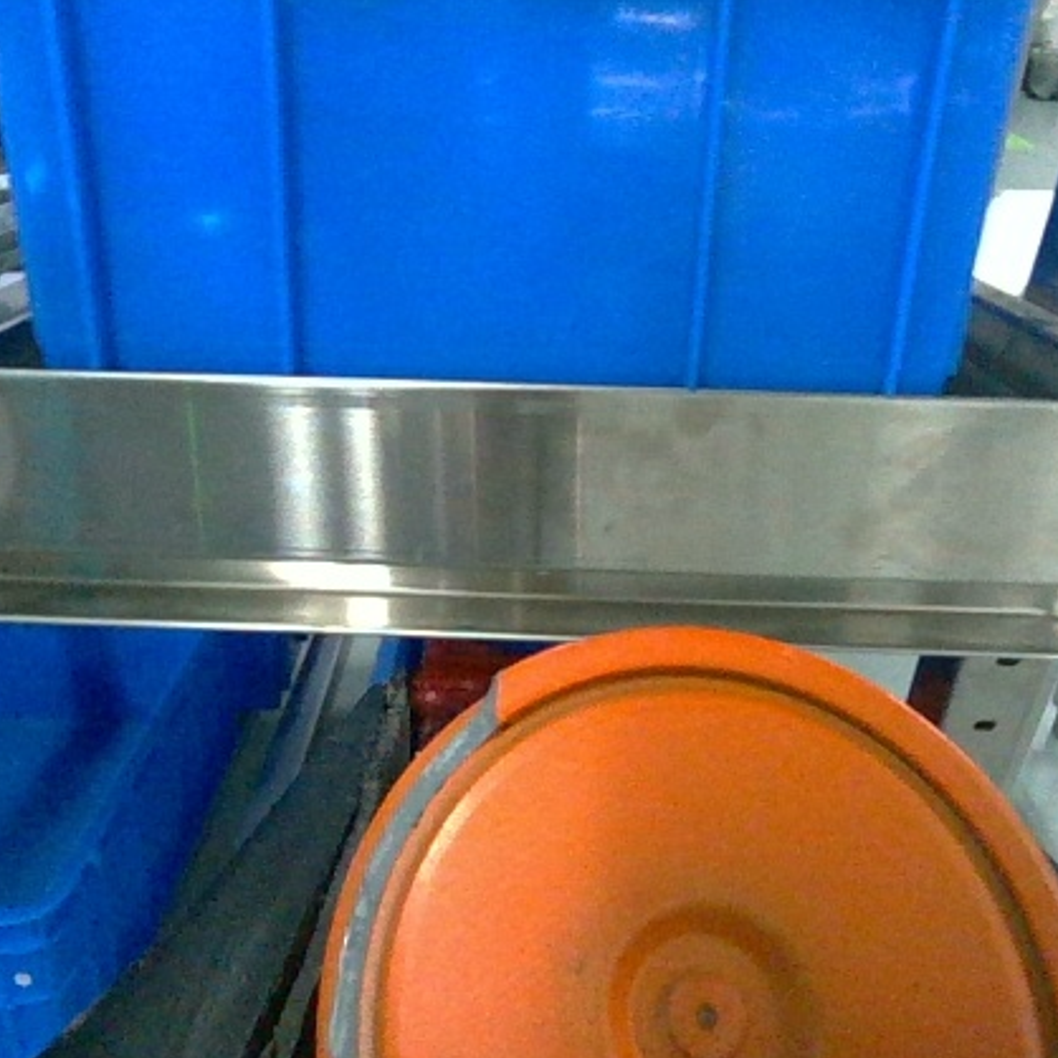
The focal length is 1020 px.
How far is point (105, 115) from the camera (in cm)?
31.2
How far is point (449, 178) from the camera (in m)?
0.316
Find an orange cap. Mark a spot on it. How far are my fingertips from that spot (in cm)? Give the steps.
Where the fingertips would meet: pixel (596, 712), depth ≈ 10.1 cm
Orange cap: pixel (715, 861), depth ≈ 6.3 cm
Forward = object depth - fingertip depth = 6.3 - 10.1 = -3.8 cm
Right of the fingertips ≈ 0.4 cm
Down from the fingertips ≈ 0.1 cm
Distance = sqrt(forward^2 + right^2 + down^2) = sqrt((-3.8)^2 + 0.4^2 + 0.1^2) = 3.8 cm
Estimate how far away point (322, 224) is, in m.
0.323
